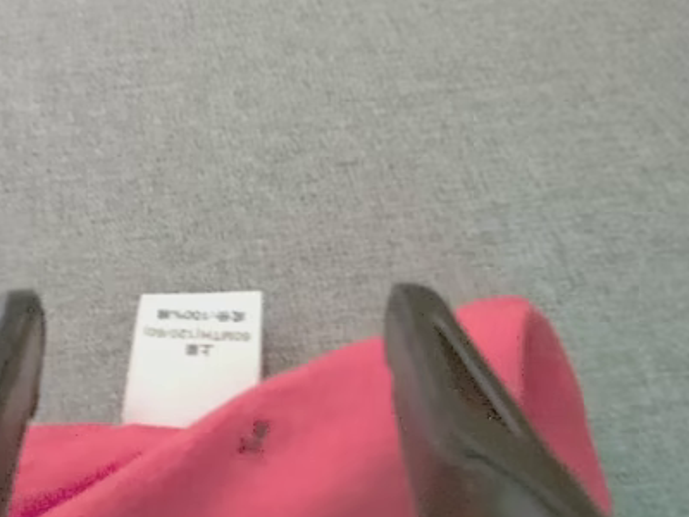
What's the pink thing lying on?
It's lying on a grey, woven-looking surface.
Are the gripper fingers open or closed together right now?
Open, spread apart
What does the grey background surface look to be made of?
Woven fabric
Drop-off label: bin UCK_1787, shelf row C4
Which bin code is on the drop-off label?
UCK_1787
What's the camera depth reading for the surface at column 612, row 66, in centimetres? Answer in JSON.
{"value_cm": 23.5}
